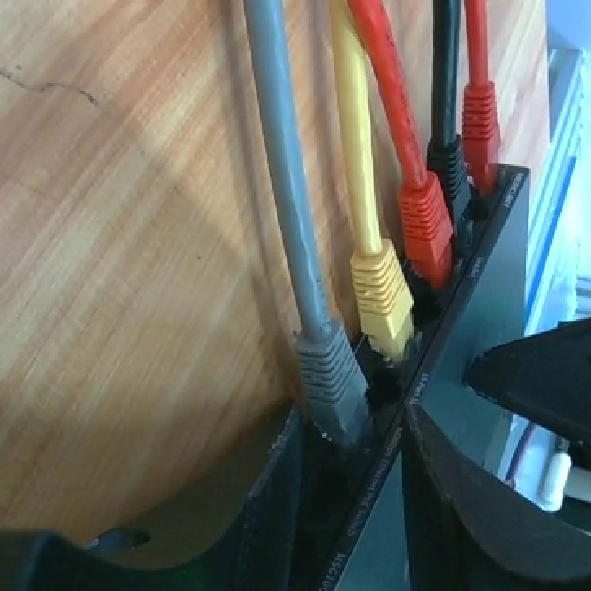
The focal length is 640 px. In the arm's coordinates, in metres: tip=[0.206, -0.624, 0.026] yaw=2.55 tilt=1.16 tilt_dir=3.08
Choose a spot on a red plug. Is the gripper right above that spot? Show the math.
Red plug: pixel (424, 210)
Going straight down, the gripper lands at: (348, 412)
Offset right in the picture: about 0.034 m
Offset up in the picture: about 0.041 m
Picture right, in the arm's axes = (cos(yaw), sin(yaw)) = (cos(2.55), sin(2.55)) = (-0.830, 0.558)
Picture up, in the arm's axes = (-sin(yaw), cos(yaw)) = (-0.558, -0.830)
Move = offset right * picture right + offset up * picture up = 0.034 * (-0.830, 0.558) + 0.041 * (-0.558, -0.830) = (-0.051, -0.015) m
Goal = tip + move = (0.206, -0.624) + (-0.051, -0.015) = (0.155, -0.639) m
Distance to move = sqrt((-0.051)^2 + (-0.015)^2) = 0.053 m
Lined up (within 0.02 m)? 0.053 >= 0.02, so no
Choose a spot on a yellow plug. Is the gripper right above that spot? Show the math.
Yellow plug: pixel (383, 295)
Going straight down, the gripper lands at: (348, 412)
Offset right in the picture: about 0.012 m
Offset up in the picture: about 0.025 m
Picture right, in the arm's axes = (cos(yaw), sin(yaw)) = (cos(2.55), sin(2.55)) = (-0.830, 0.558)
Picture up, in the arm's axes = (-sin(yaw), cos(yaw)) = (-0.558, -0.830)
Move = offset right * picture right + offset up * picture up = 0.012 * (-0.830, 0.558) + 0.025 * (-0.558, -0.830) = (-0.024, -0.014) m
Goal = tip + move = (0.206, -0.624) + (-0.024, -0.014) = (0.182, -0.638) m
Distance to move = sqrt((-0.024)^2 + (-0.014)^2) = 0.028 m
Lined up (within 0.02 m)? 0.028 >= 0.02, so no
